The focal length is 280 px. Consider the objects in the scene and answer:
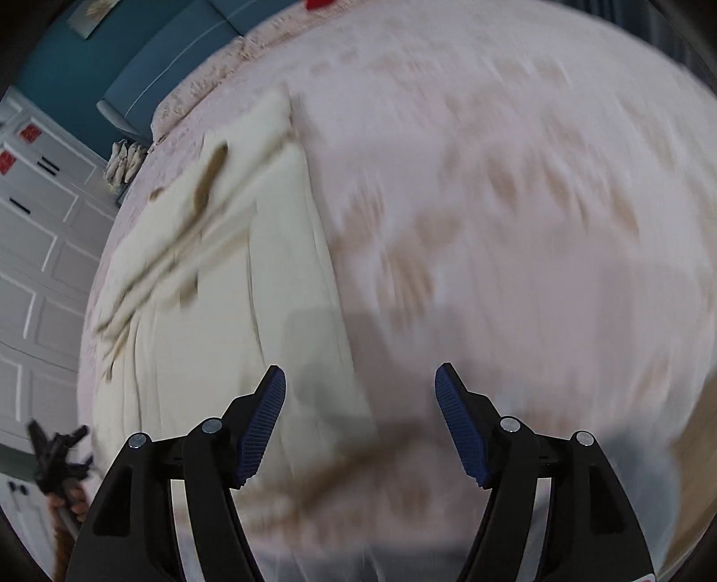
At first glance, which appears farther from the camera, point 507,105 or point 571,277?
point 507,105

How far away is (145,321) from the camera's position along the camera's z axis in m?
0.280

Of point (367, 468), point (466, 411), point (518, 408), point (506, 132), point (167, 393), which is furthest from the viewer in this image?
point (167, 393)

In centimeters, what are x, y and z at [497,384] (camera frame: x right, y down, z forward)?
(6.2, 3.7, 11.1)

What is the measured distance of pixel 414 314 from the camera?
0.457 feet

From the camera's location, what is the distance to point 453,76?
8.21 inches

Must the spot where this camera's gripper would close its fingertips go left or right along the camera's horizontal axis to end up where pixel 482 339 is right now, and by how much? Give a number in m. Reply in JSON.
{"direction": "right", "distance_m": 0.056}

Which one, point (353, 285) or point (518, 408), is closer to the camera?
point (518, 408)

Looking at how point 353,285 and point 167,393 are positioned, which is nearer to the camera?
point 353,285

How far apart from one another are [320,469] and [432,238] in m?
0.144

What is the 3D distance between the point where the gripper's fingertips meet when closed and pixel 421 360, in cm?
3.0

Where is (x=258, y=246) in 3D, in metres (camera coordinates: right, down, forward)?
(-0.085, -0.047, 0.221)

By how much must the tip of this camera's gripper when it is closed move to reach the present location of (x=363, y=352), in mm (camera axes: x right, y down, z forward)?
(1, -10, 16)

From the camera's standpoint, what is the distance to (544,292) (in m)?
0.113

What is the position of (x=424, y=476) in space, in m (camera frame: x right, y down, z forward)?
(0.031, 0.084, 0.113)

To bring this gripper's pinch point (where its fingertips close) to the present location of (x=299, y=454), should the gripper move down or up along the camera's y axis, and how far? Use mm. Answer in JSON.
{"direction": "down", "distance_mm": 53}

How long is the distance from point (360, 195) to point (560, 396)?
0.174 m

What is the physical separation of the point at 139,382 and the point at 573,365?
1.329ft

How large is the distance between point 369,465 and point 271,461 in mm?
66

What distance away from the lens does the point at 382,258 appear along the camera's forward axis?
15.9 centimetres

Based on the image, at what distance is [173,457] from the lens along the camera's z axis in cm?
6.0

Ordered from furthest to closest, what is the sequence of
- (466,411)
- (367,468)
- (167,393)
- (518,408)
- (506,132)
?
1. (167,393)
2. (506,132)
3. (367,468)
4. (518,408)
5. (466,411)

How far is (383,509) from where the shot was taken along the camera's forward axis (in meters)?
0.114

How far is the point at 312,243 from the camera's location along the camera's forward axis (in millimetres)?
192

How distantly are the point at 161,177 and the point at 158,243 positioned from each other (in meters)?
0.445

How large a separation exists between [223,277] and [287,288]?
0.274ft

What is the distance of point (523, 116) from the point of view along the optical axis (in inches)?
6.02
